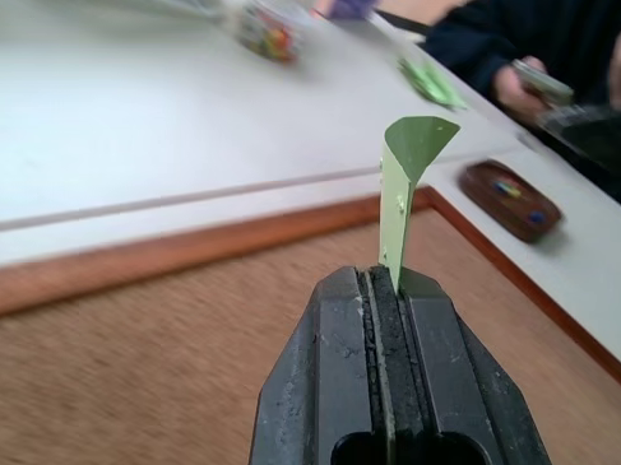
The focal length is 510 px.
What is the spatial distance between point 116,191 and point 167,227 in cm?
2.6

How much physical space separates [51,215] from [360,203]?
18.2 centimetres

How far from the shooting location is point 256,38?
41.3cm

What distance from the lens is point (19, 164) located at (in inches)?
7.90

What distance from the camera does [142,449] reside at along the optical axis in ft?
0.476

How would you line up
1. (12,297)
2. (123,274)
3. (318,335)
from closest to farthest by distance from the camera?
(318,335) < (12,297) < (123,274)

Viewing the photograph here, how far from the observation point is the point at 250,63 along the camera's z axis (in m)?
0.399

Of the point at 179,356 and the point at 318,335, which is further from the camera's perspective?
the point at 179,356

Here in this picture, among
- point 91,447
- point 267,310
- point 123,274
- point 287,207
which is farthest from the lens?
point 287,207

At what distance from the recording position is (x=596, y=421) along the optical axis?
0.255m

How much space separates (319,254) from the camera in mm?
257

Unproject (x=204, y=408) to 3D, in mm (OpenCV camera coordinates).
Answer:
(-35, 58, 163)

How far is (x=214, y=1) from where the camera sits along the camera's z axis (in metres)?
0.403

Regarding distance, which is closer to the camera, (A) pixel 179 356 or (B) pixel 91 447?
(B) pixel 91 447

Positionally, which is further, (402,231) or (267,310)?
(267,310)

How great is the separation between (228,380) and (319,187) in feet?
0.516

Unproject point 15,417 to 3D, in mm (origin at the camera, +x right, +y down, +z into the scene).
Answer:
(-80, 51, 136)

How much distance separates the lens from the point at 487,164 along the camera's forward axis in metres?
0.428

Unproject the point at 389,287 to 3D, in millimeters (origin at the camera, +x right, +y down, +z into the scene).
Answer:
(13, 9, 82)

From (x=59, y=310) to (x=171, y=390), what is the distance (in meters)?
0.046

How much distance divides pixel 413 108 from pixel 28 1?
350mm

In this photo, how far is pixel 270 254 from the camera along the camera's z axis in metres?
0.240

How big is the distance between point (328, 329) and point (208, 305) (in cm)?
13.5
